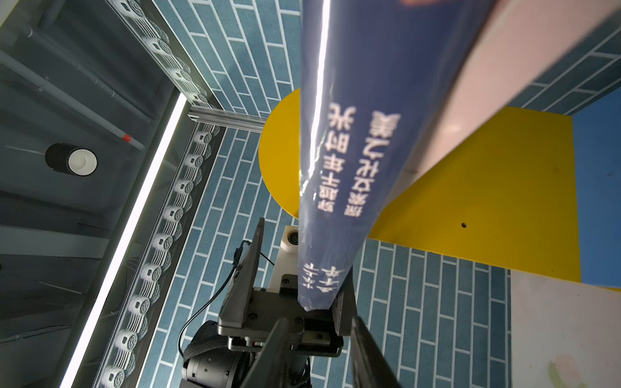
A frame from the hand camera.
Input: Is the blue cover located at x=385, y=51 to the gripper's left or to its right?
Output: right
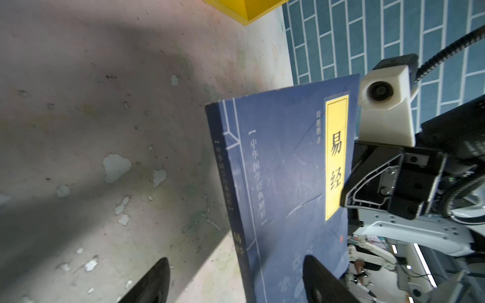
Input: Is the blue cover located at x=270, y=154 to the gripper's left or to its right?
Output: right
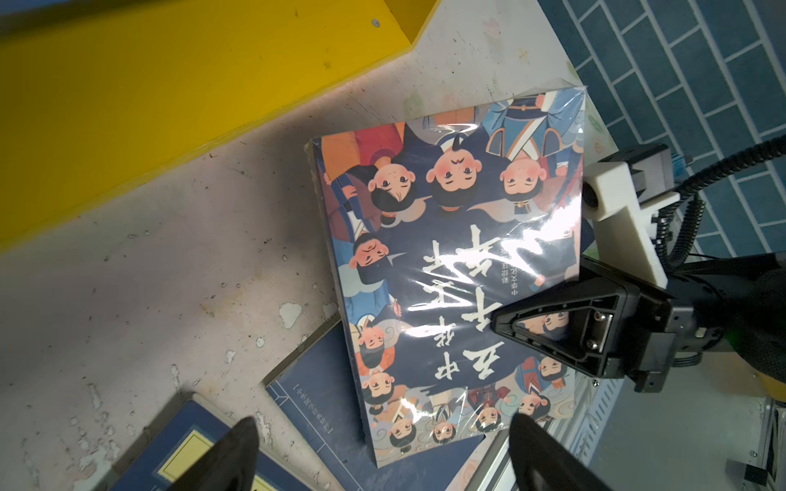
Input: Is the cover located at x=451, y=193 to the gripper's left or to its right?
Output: right
